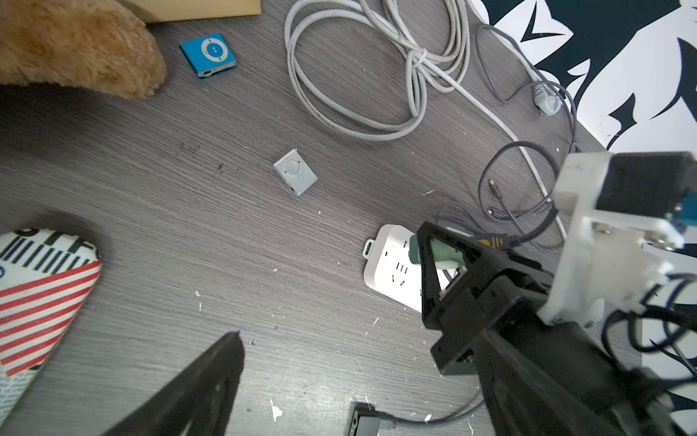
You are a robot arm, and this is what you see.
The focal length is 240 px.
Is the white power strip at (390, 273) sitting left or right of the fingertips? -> right
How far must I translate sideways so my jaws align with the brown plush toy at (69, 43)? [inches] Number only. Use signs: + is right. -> -7.4
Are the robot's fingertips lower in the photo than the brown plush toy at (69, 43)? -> yes
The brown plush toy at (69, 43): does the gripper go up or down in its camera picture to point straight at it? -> up
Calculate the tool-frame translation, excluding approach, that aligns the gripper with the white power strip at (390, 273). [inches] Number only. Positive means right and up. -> (1.6, -3.6)
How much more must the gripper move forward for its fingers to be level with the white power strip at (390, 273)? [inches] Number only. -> 5.8
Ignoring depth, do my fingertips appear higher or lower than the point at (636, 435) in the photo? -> higher
